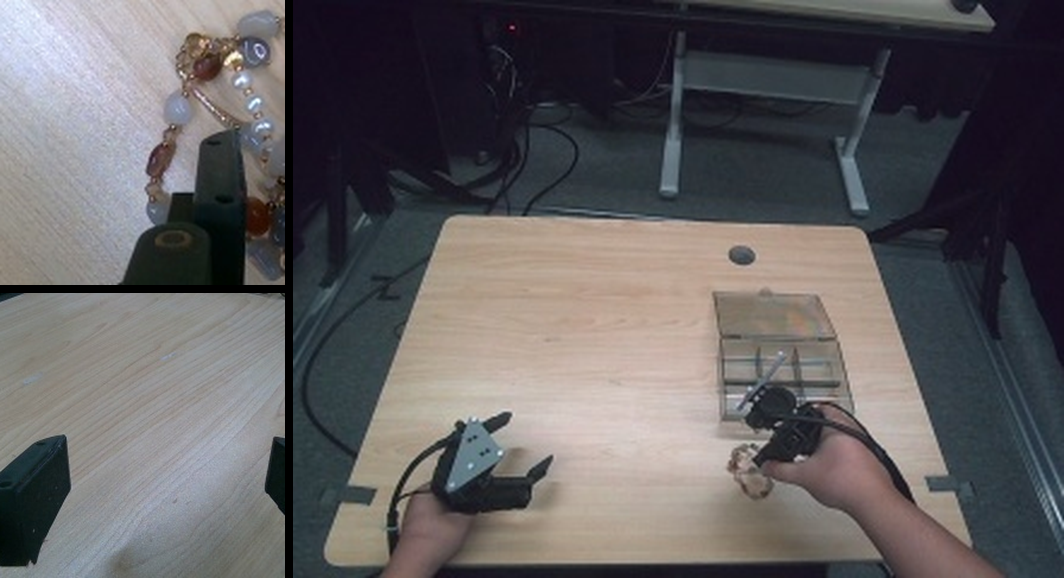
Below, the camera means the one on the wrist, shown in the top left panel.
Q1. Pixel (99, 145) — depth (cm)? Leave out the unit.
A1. 14.9

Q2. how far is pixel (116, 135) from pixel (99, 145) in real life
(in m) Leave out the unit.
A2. 0.006

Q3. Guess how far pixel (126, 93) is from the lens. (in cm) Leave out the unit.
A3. 14.4

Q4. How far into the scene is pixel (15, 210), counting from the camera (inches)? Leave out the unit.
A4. 6.3

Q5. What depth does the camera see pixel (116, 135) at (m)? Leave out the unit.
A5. 0.147

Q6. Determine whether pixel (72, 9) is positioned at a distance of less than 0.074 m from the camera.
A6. No

